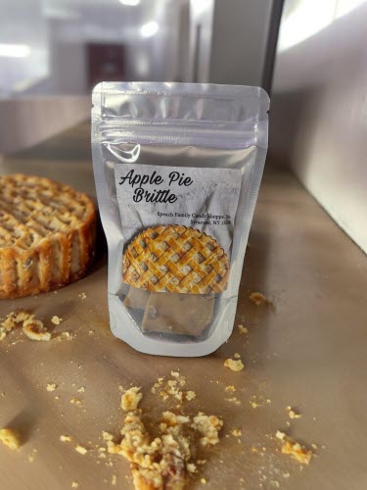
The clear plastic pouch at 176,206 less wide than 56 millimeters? No
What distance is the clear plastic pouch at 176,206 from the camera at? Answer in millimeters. About 396 millimeters from the camera.
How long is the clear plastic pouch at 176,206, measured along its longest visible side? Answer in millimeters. Around 161 millimeters long.
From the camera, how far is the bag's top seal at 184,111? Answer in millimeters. Maybe 384 millimeters.
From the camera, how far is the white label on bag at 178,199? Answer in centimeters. 39.4 centimeters.
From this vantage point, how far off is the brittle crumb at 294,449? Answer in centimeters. I'd estimate 34.7 centimeters.
